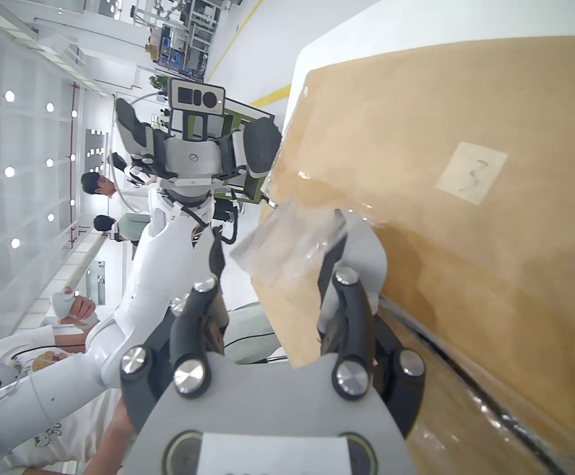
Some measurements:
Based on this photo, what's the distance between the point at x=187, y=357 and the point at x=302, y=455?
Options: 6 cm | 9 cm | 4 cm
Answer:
4 cm
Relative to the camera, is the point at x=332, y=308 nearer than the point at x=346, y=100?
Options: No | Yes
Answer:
Yes
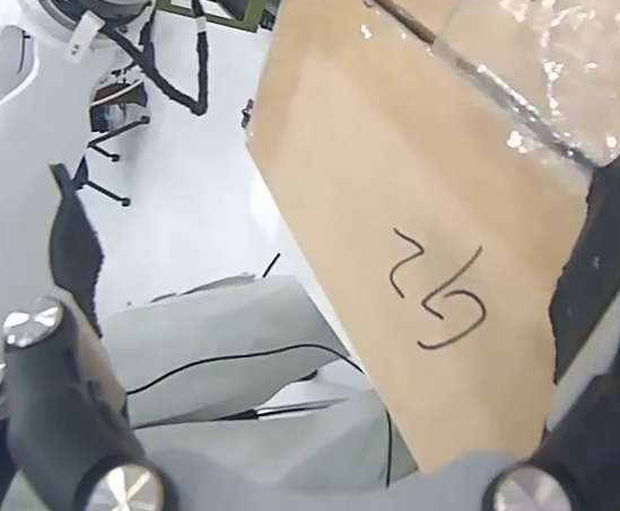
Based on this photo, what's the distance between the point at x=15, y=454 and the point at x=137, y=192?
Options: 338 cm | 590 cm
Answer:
338 cm
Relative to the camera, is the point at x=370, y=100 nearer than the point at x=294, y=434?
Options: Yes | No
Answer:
Yes
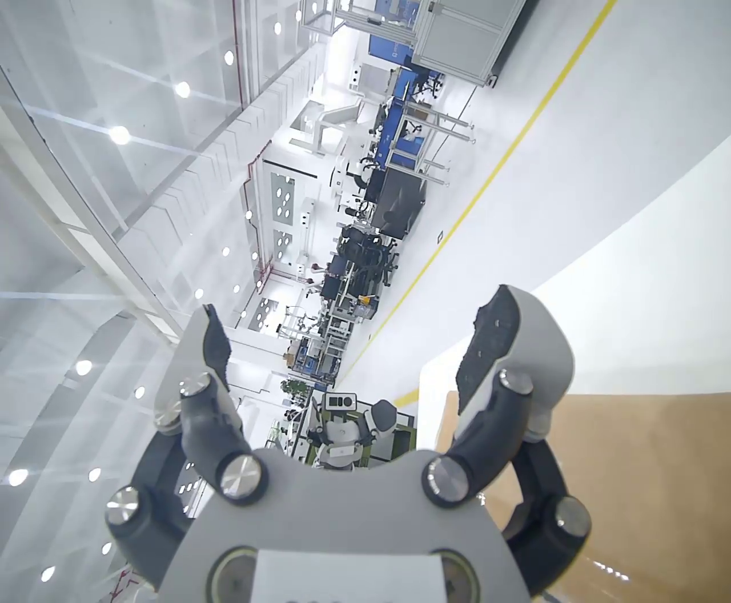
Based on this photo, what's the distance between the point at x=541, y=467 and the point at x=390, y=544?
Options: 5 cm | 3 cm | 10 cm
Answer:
5 cm
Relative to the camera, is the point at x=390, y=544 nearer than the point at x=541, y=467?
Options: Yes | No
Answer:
Yes
